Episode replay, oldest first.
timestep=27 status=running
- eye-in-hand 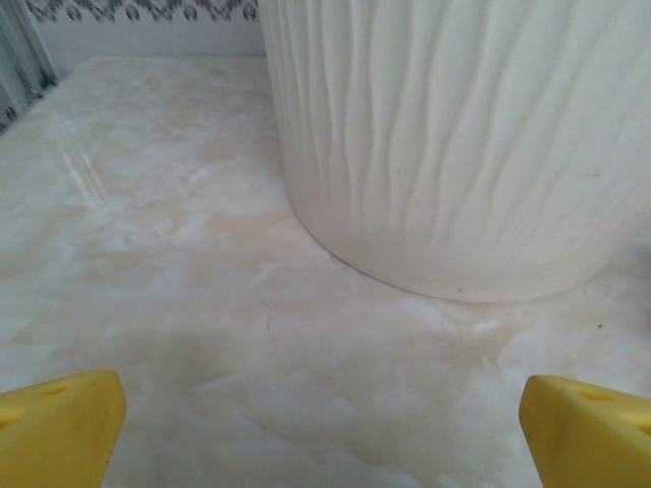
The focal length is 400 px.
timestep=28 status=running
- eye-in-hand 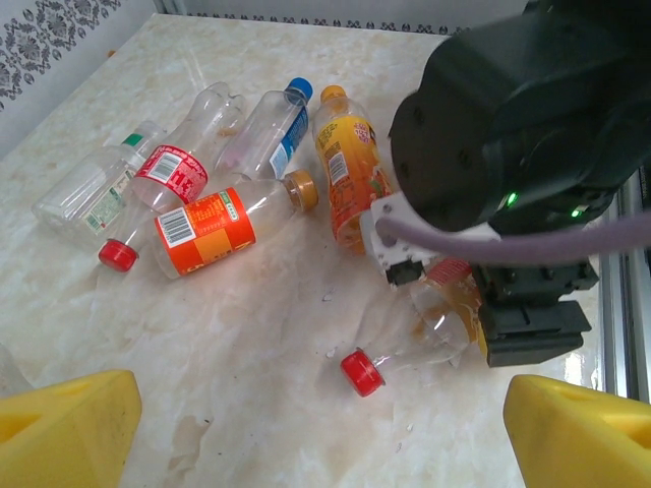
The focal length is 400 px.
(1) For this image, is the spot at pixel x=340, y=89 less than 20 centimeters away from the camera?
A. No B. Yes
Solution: A. No
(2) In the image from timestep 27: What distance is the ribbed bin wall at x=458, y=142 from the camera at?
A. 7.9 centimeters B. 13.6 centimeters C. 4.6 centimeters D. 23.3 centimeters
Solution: B. 13.6 centimeters
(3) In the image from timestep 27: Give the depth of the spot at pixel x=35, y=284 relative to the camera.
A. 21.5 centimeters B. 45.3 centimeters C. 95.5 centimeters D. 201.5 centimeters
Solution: A. 21.5 centimeters
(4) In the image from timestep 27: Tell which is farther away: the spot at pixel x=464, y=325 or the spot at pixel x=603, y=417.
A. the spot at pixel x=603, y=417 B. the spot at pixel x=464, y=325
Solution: B. the spot at pixel x=464, y=325
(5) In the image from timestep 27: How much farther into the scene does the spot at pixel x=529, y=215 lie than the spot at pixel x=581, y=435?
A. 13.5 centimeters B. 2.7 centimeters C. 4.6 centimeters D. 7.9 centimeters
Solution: D. 7.9 centimeters
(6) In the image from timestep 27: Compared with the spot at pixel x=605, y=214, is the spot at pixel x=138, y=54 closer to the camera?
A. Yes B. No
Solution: B. No
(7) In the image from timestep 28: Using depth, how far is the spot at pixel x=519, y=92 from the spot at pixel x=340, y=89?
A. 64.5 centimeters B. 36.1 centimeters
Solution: B. 36.1 centimeters
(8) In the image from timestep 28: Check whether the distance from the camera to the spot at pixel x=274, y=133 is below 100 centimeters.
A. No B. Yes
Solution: B. Yes
